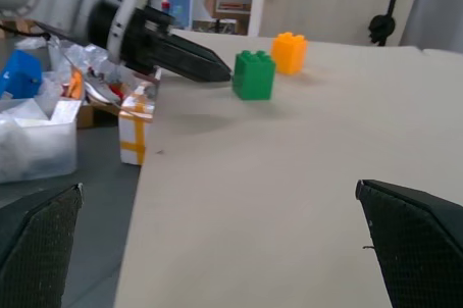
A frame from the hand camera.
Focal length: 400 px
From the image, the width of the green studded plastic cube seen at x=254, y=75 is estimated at 40 millimeters.
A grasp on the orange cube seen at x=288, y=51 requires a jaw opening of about 39 millimeters.
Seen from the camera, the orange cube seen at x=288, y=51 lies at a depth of 477 millimeters.
